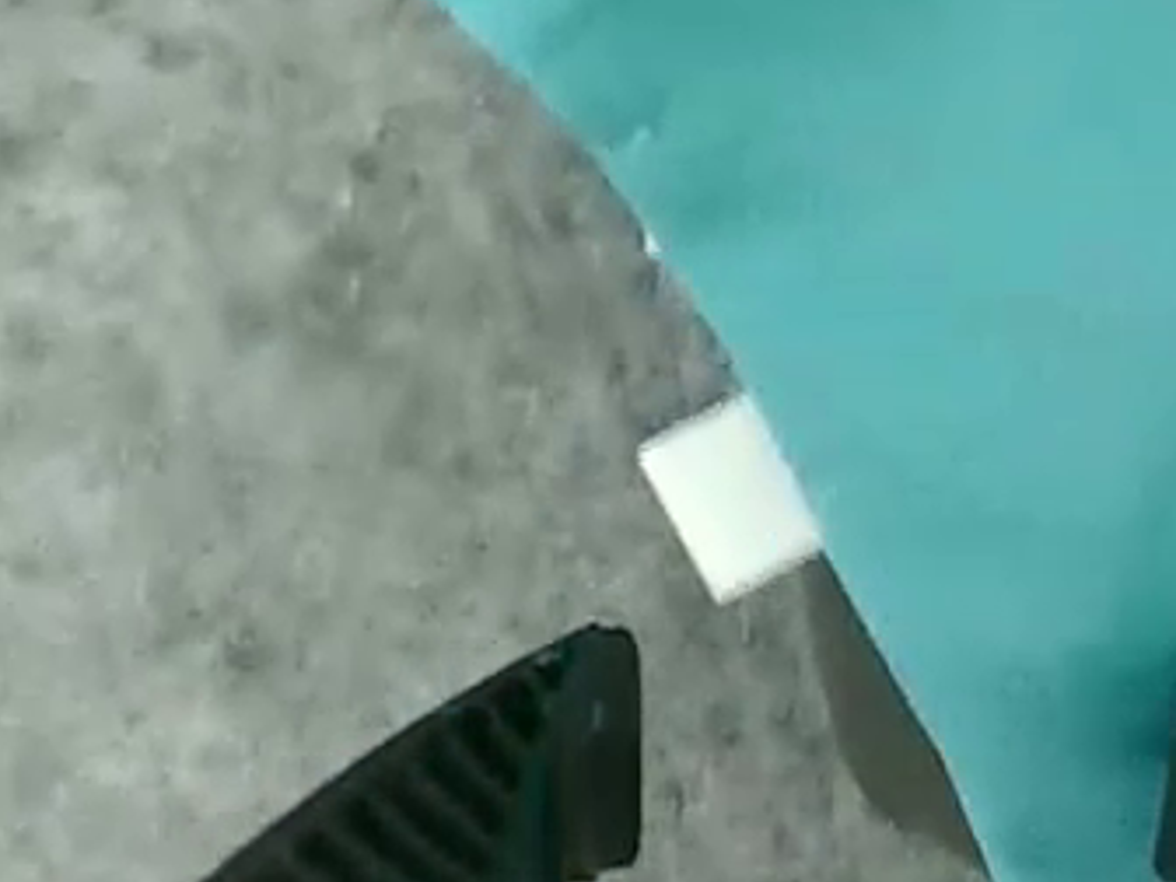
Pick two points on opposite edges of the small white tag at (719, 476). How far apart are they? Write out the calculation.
Real span ~ 1.9 cm
Edges: (687, 417), (775, 577)
Span in pixels = sqrt((775 - 687)**2 + (577 - 417)**2) = 183 px
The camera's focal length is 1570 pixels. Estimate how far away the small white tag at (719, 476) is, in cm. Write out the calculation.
Distance = focal length * real span / span in pixels = 1570 * 1.9 / 183 = 16.3 cm
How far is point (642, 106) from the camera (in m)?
0.123
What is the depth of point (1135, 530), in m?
0.133
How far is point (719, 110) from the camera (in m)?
0.123
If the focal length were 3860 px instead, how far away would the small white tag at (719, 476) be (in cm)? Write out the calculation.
Distance = focal length * real span / span in pixels = 3860 * 1.9 / 183 = 40.1 cm
